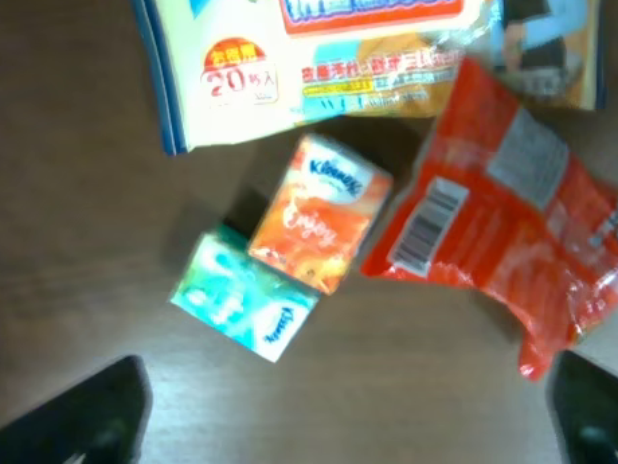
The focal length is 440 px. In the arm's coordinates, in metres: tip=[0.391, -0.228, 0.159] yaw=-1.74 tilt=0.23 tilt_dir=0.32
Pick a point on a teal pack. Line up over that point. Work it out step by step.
Teal pack: pixel (233, 293)
Going straight down, the gripper lands at: (379, 219)
Gap right in the picture: about -0.083 m
Gap up in the picture: about -0.047 m
Picture right, in the arm's axes = (cos(yaw), sin(yaw)) = (cos(-1.74), sin(-1.74)) = (-0.168, -0.986)
Picture up, in the arm's axes = (-sin(yaw), cos(yaw)) = (0.986, -0.168)
Move = gap right * picture right + gap up * picture up = -0.083 * (-0.168, -0.986) + (-0.047) * (0.986, -0.168) = (-0.032, 0.090) m
Target = tip + move = (0.391, -0.228) + (-0.032, 0.090) = (0.359, -0.138) m
Length of the move = sqrt((-0.032)^2 + 0.090^2) = 0.096 m
Lined up before moving (within 0.02 m)? 0.096 >= 0.02, so no
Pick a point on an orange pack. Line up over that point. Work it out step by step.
Orange pack: pixel (333, 188)
Going straight down, the gripper lands at: (379, 219)
Gap right in the picture: about -0.024 m
Gap up in the picture: about 0.016 m
Picture right, in the arm's axes = (cos(yaw), sin(yaw)) = (cos(-1.74), sin(-1.74)) = (-0.168, -0.986)
Picture up, in the arm's axes = (-sin(yaw), cos(yaw)) = (0.986, -0.168)
Move = gap right * picture right + gap up * picture up = -0.024 * (-0.168, -0.986) + 0.016 * (0.986, -0.168) = (0.020, 0.021) m
Target = tip + move = (0.391, -0.228) + (0.020, 0.021) = (0.411, -0.207) m
Length of the move = sqrt(0.020^2 + 0.021^2) = 0.029 m
Lined up before moving (within 0.02 m)? 0.029 >= 0.02, so no
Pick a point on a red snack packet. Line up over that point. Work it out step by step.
Red snack packet: pixel (509, 227)
Going straight down, the gripper lands at: (379, 219)
Gap right in the picture: about 0.063 m
Gap up in the picture: about 0.003 m
Picture right, in the arm's axes = (cos(yaw), sin(yaw)) = (cos(-1.74), sin(-1.74)) = (-0.168, -0.986)
Picture up, in the arm's axes = (-sin(yaw), cos(yaw)) = (0.986, -0.168)
Move = gap right * picture right + gap up * picture up = 0.063 * (-0.168, -0.986) + 0.003 * (0.986, -0.168) = (-0.008, -0.063) m
Target = tip + move = (0.391, -0.228) + (-0.008, -0.063) = (0.383, -0.291) m
Length of the move = sqrt((-0.008)^2 + (-0.063)^2) = 0.064 m
Lined up before moving (within 0.02 m)? 0.064 >= 0.02, so no
